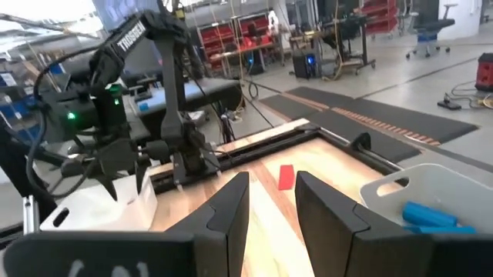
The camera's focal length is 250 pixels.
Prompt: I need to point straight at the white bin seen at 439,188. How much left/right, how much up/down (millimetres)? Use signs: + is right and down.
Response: [280, 148]

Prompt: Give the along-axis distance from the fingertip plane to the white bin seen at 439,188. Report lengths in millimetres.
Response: 235

